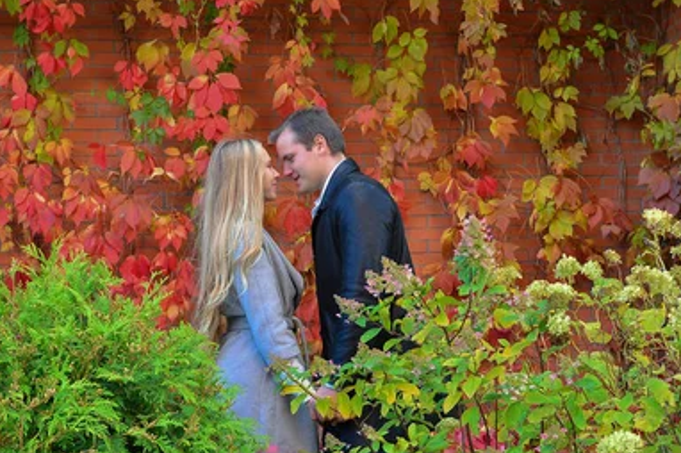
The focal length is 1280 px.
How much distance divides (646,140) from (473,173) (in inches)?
37.3

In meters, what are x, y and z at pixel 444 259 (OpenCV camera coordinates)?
(0.57, 0.18, 6.97)

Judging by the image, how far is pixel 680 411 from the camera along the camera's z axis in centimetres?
283

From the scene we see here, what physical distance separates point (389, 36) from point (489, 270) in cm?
431

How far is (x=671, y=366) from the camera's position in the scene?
3527 mm

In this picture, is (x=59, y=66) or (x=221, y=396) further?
(x=59, y=66)

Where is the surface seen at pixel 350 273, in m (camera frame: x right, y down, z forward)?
(0.03, 0.14, 3.93)

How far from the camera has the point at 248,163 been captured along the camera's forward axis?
14.1 feet

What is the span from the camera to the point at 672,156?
6.64 meters

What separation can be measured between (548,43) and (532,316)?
4.68 m

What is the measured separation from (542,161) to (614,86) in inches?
23.8

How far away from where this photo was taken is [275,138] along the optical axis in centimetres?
453

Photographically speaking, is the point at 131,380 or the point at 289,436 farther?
the point at 289,436

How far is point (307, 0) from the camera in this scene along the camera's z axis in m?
6.93

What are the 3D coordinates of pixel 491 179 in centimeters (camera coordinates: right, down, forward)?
(81, -25, 689)

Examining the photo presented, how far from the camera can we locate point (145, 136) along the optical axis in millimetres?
6643

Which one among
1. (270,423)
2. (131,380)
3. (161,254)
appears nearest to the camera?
(131,380)

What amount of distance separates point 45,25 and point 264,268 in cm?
291

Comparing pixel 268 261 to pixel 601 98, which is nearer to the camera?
pixel 268 261

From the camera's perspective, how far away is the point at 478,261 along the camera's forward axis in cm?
273

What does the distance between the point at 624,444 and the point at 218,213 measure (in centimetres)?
227

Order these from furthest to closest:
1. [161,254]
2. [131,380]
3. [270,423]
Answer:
[161,254], [270,423], [131,380]

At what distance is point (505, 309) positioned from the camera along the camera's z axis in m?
2.81
